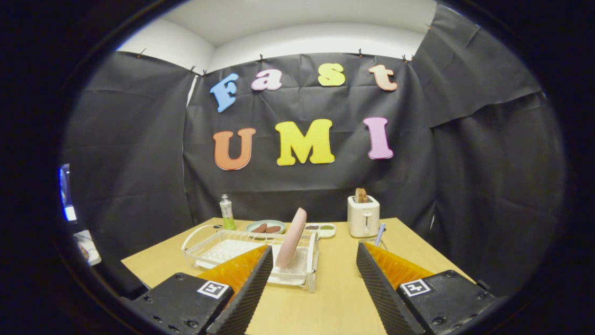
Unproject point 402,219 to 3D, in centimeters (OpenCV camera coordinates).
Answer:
(67.7, 38.4, 91.2)

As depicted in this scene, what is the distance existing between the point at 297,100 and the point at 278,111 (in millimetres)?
146

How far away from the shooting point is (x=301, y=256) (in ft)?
1.61

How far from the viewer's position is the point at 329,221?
978 mm

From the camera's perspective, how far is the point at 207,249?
505 millimetres

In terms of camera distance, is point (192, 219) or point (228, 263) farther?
point (192, 219)

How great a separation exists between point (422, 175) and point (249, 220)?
1.19 meters

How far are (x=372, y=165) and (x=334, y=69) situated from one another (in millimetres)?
844

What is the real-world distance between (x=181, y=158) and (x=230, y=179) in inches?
18.67

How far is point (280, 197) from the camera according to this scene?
3.386 feet

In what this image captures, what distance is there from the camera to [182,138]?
109.2cm

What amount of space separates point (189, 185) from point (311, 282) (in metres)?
1.15

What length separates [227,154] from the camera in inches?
42.81

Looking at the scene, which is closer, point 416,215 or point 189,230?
point 189,230

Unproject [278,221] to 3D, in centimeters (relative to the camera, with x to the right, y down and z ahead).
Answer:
(-10.8, 33.6, 88.4)

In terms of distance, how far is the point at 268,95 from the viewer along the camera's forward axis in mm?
1080

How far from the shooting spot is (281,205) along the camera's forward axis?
1.03 meters

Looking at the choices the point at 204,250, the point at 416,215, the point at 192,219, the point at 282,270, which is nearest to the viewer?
the point at 282,270

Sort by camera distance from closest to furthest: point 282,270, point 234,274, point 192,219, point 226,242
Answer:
point 234,274 < point 282,270 < point 226,242 < point 192,219

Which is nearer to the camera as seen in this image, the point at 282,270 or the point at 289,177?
the point at 282,270

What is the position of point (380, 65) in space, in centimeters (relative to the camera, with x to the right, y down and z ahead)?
(60.1, -92.6, 97.1)

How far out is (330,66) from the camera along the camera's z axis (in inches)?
40.90

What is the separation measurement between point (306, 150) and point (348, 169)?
0.29 m
